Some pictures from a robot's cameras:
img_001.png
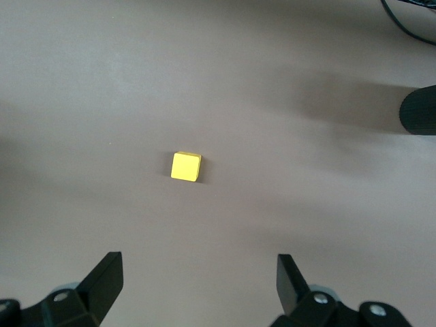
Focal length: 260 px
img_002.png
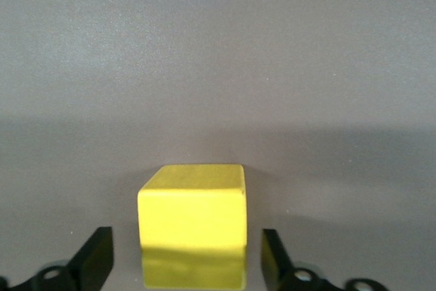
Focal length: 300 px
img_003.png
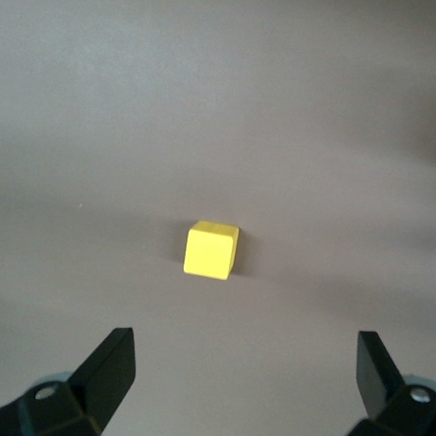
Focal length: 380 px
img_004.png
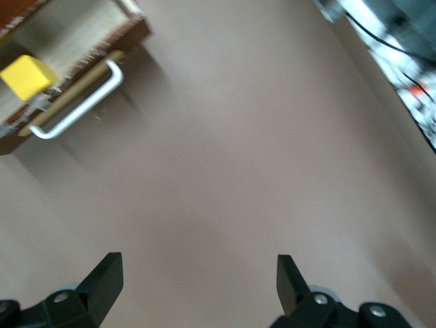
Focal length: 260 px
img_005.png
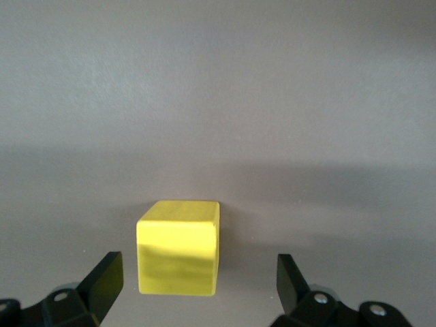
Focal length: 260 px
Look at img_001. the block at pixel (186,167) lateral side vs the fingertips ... Left
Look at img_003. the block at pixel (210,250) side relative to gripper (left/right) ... Left
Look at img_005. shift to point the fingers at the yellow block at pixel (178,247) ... Left by 0.015 m, up by 0.008 m
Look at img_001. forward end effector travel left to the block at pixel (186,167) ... 0.355 m
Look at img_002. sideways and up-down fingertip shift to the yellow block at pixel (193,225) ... Right by 0.003 m, up by 0.020 m
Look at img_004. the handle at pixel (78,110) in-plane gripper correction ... Left by 0.211 m, up by 0.116 m
